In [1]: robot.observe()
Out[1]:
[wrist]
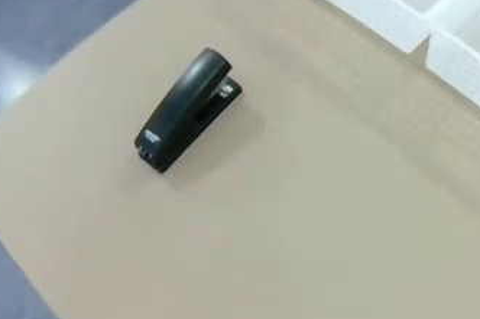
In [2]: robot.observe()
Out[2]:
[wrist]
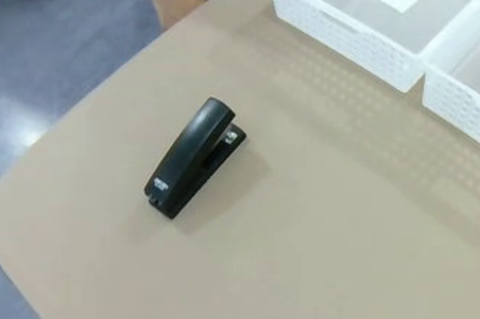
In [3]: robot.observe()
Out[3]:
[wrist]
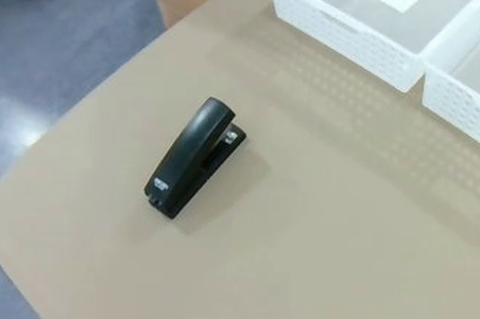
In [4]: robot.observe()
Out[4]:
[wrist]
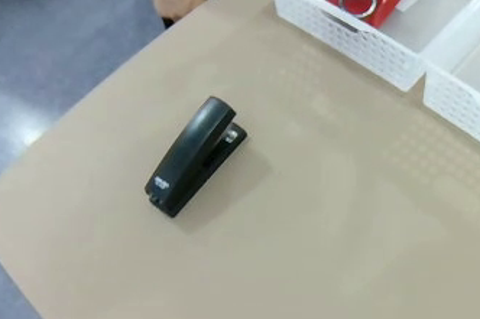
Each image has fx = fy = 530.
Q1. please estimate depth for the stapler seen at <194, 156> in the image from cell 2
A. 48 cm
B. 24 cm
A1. A

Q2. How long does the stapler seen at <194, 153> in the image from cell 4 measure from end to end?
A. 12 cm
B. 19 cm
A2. A

